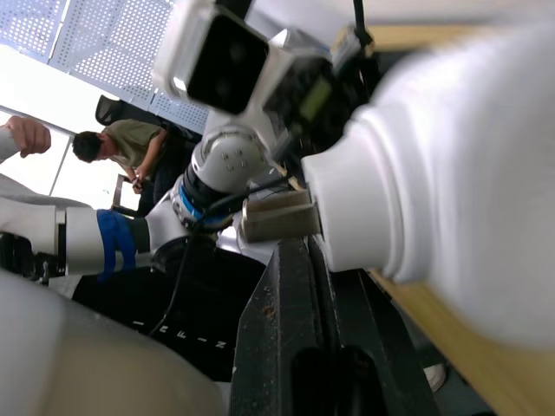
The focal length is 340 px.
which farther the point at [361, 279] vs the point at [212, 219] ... point at [212, 219]
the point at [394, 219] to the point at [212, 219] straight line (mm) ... 287
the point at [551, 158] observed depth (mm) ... 63
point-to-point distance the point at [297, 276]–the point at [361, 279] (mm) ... 13
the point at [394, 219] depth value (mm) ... 64
